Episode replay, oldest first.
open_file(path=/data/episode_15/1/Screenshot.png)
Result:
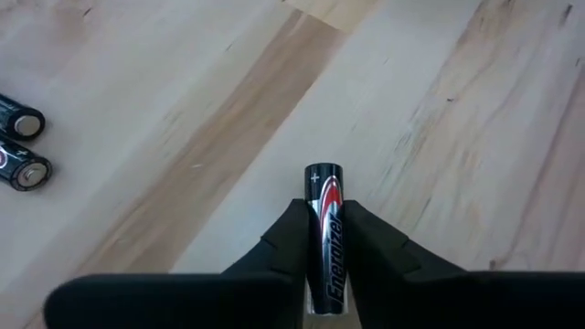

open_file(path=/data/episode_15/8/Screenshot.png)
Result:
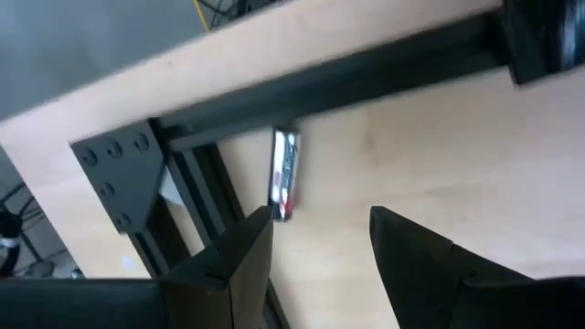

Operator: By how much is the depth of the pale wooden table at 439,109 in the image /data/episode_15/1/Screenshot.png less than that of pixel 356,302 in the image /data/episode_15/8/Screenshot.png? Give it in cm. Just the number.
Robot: 6.8
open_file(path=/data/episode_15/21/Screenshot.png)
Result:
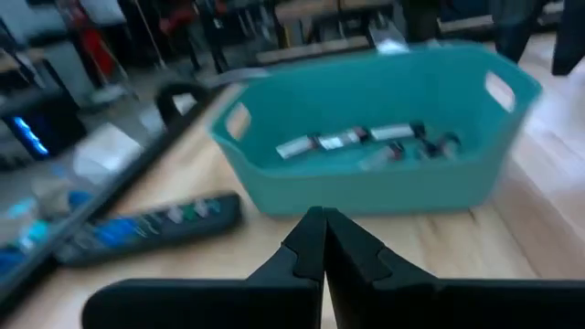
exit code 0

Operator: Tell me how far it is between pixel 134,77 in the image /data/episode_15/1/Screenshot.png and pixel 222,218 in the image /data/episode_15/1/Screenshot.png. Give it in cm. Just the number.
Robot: 6.3
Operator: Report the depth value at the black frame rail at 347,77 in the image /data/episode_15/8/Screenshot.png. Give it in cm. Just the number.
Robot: 11.0
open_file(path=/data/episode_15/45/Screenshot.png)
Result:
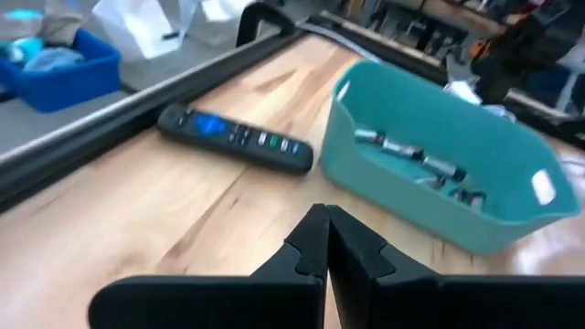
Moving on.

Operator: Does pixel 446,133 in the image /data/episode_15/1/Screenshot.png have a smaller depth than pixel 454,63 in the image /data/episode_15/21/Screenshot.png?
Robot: Yes.
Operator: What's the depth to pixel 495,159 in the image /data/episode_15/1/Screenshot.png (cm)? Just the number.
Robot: 10.4
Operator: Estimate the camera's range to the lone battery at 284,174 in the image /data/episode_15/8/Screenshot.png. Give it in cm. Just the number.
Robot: 14.4
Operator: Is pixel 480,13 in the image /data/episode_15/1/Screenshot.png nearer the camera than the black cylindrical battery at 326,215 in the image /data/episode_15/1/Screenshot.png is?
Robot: No.
